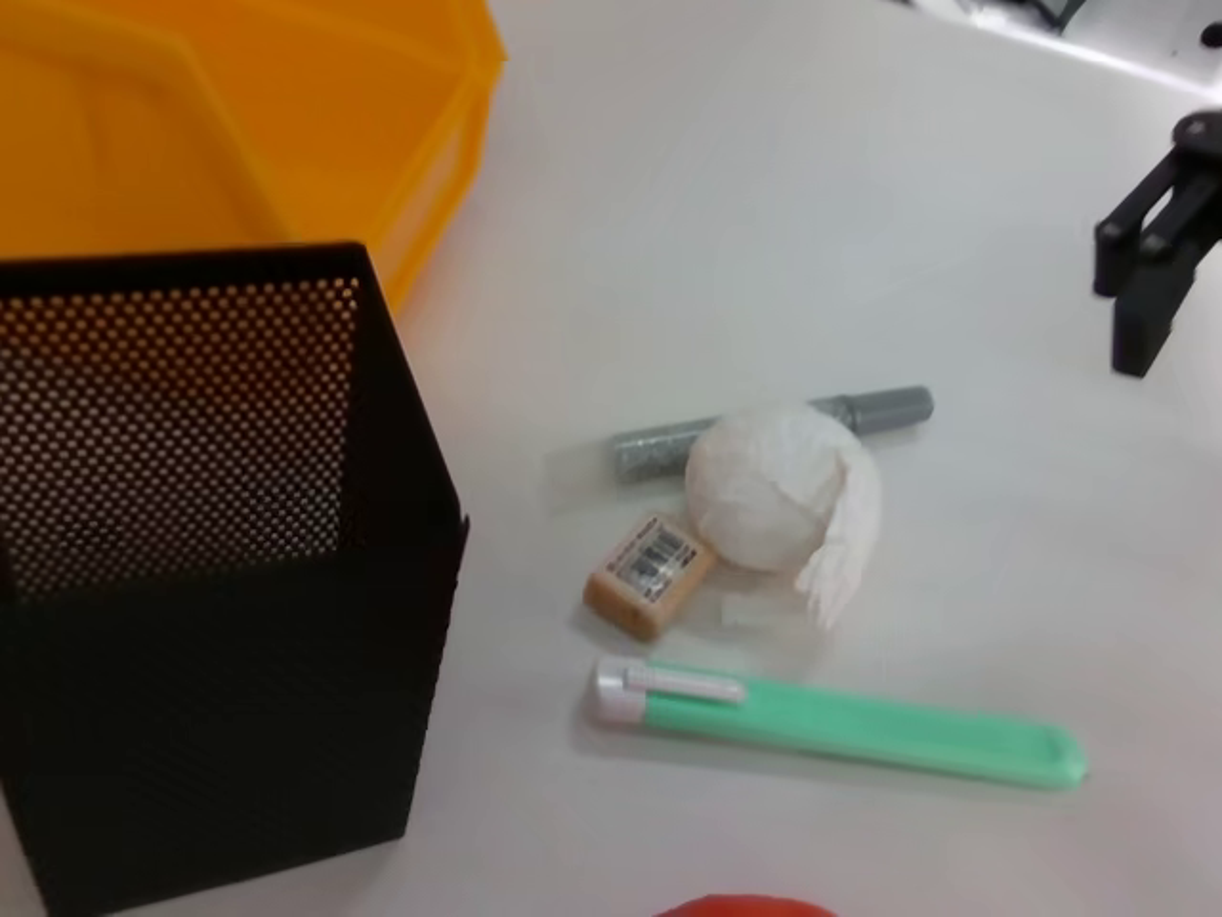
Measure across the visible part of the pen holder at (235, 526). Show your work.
Actual span ≈ 12.4 cm
Edge pixels: (232, 253), (232, 879)
Span in pixels = 879 − 253 = 626 px
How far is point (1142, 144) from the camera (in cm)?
54.3
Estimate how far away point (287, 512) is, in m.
0.259
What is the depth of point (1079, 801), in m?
0.295
